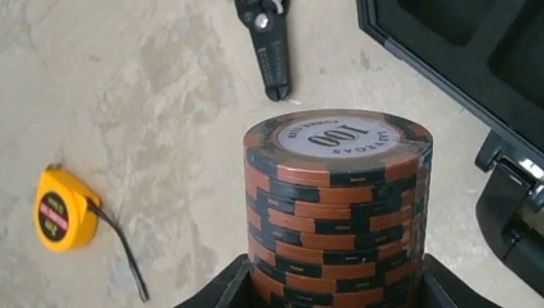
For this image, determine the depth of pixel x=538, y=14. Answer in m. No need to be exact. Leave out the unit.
0.22

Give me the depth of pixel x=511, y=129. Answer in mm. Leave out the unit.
214

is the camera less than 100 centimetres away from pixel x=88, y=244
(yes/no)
yes

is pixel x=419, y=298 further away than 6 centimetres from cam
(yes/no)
yes

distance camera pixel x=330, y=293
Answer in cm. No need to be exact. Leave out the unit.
11

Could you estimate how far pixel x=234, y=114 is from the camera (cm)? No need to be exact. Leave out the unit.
37

